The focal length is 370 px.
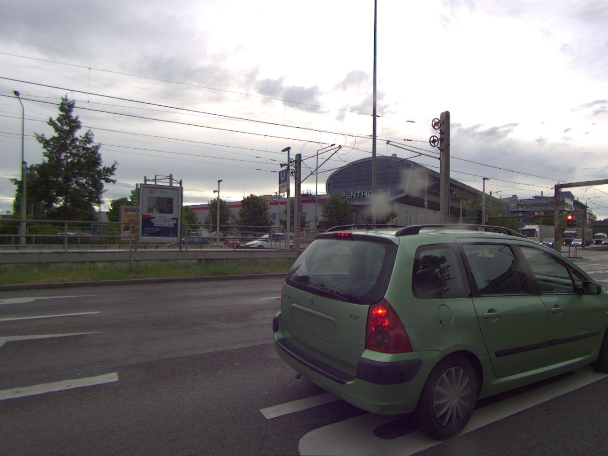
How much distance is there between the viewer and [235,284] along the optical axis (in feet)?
31.8

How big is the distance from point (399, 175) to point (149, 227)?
225 feet

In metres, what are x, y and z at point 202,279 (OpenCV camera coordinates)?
(-2.80, 1.38, 10.37)

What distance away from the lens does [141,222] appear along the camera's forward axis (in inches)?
491

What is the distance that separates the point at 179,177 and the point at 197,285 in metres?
42.0

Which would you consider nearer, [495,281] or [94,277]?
[495,281]

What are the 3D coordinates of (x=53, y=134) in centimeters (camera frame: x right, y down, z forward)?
(-2070, -743, 3142)

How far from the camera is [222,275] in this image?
36.6ft

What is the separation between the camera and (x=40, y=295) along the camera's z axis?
763 centimetres

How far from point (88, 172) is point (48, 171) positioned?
10.3ft

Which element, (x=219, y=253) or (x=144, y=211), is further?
(x=219, y=253)

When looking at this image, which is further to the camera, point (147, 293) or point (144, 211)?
point (144, 211)

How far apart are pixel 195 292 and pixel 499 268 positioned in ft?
21.5

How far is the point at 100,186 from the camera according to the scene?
32.1 m

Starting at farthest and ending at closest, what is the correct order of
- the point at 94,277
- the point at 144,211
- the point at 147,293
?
1. the point at 144,211
2. the point at 94,277
3. the point at 147,293

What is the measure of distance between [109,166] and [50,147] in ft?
14.7

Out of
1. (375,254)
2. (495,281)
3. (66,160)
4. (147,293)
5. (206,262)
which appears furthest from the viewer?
(66,160)

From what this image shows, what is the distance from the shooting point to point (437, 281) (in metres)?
3.09

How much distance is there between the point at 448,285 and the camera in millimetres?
3344

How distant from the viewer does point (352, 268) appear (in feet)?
8.03

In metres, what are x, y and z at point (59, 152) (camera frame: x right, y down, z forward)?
(-20.23, -5.99, 31.47)

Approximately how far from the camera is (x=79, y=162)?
31.2 m

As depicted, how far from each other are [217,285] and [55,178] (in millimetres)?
31254
